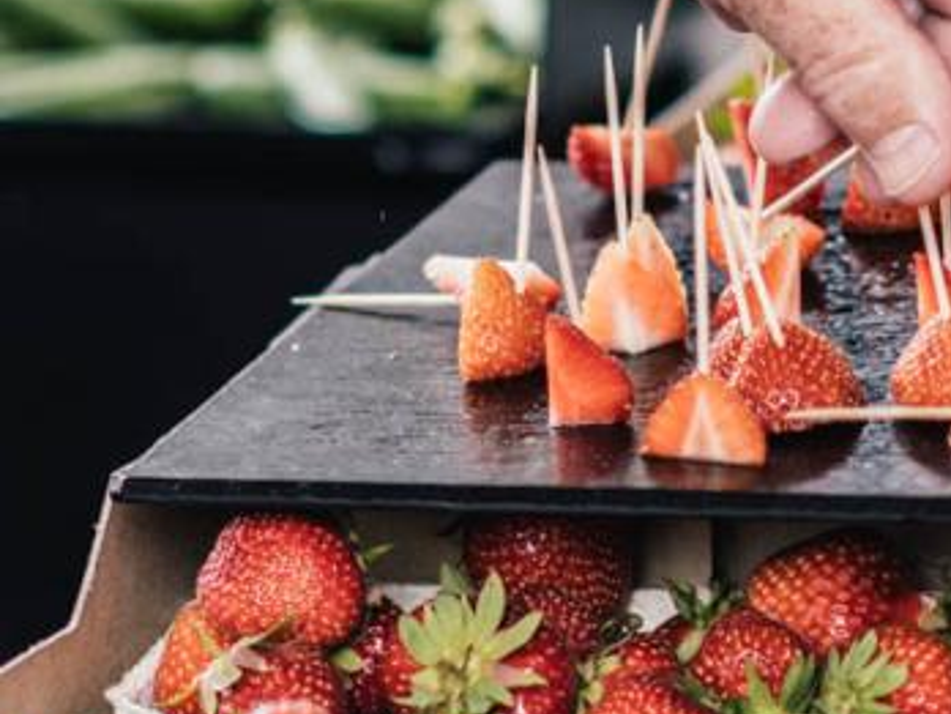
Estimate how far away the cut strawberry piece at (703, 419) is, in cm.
214.8
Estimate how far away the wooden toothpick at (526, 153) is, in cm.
260.4
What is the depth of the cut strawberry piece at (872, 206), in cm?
292.6
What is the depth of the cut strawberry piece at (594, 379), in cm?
227.0
